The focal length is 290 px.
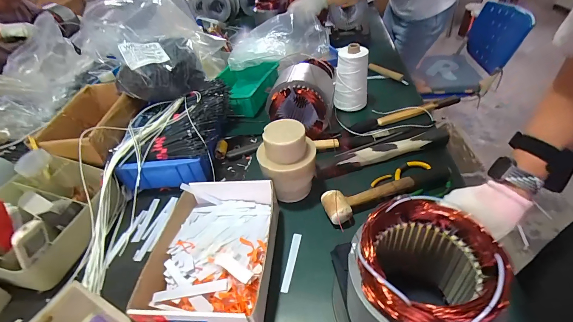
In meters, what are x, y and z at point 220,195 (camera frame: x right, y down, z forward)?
(-0.128, 0.067, 0.560)

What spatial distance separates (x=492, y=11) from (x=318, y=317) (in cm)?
186.6

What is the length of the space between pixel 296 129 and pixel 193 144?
0.236m

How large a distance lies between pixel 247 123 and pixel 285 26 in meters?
0.402

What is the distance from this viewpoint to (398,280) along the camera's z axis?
0.430 meters

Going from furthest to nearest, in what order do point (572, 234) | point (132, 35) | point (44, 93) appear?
1. point (44, 93)
2. point (132, 35)
3. point (572, 234)

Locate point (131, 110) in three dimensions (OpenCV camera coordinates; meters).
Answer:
(-0.404, -0.132, 0.753)

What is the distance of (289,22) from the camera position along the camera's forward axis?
101.9 cm

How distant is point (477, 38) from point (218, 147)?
169.6cm

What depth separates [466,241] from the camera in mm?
325

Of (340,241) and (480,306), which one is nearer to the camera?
(480,306)

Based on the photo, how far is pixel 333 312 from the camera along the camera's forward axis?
432 mm

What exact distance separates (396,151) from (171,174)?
0.507m

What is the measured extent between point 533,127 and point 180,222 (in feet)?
1.895

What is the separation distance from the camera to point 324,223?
1.805 feet

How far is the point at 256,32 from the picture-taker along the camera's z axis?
104.0 cm

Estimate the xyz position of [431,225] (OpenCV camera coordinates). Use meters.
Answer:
(0.173, 0.077, 0.346)

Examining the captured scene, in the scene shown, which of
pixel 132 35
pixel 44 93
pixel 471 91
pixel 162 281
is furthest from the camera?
pixel 471 91

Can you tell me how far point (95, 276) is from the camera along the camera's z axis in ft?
1.667

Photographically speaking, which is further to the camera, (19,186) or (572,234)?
(19,186)

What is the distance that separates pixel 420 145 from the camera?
2.152 ft

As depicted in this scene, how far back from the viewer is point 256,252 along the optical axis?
466mm

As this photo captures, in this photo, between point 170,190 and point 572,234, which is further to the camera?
point 170,190
